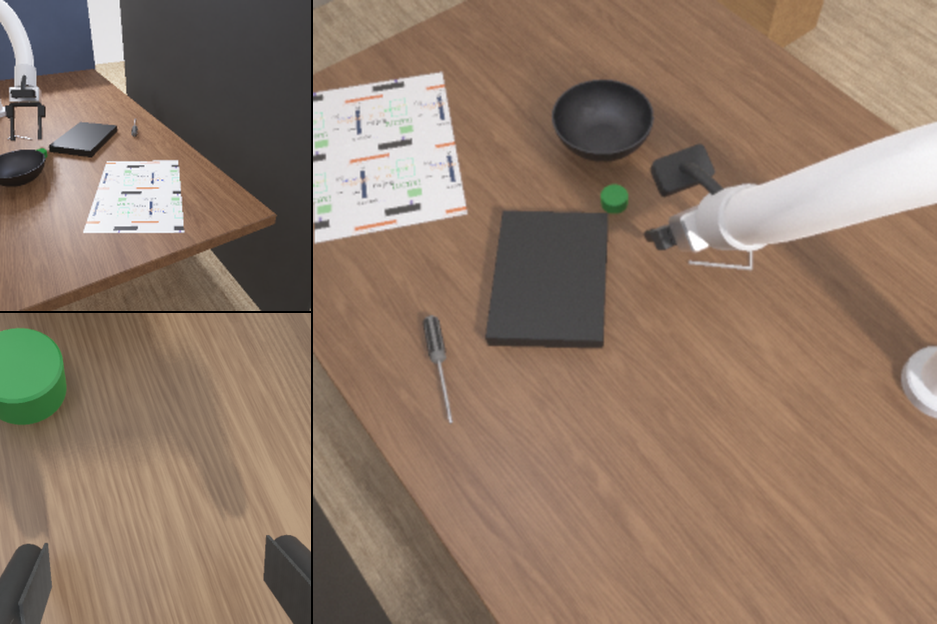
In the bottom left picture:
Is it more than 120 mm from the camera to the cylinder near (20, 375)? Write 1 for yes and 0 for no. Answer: 1
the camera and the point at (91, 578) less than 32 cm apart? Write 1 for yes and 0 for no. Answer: 1
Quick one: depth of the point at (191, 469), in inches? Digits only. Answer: 6.7
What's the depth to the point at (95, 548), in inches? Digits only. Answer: 6.0
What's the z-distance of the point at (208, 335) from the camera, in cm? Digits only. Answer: 20.1
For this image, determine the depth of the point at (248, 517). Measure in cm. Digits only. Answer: 16.6
